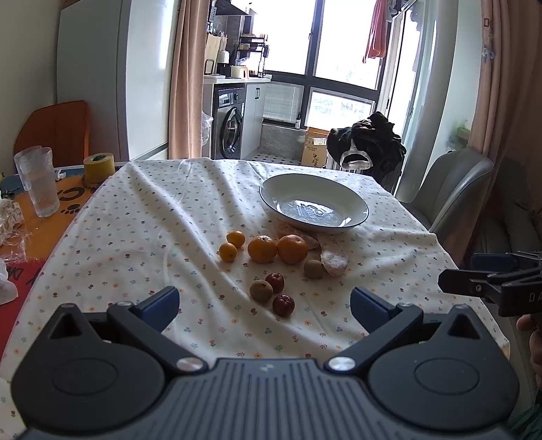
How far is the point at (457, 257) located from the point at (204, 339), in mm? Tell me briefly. As the crow flies, the point at (457, 257) to the point at (204, 339) is 1472 mm.
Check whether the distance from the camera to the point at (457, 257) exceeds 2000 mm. No
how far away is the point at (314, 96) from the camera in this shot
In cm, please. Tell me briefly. The point at (314, 96) appears at a camera distance of 272.8 cm.
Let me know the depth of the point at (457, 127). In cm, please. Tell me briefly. The estimated depth of the point at (457, 127) from the camera is 112.8 cm.
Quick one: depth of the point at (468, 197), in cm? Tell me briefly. Measured from the camera, the point at (468, 197) is 84.3 cm away.
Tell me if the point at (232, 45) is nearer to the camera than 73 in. No
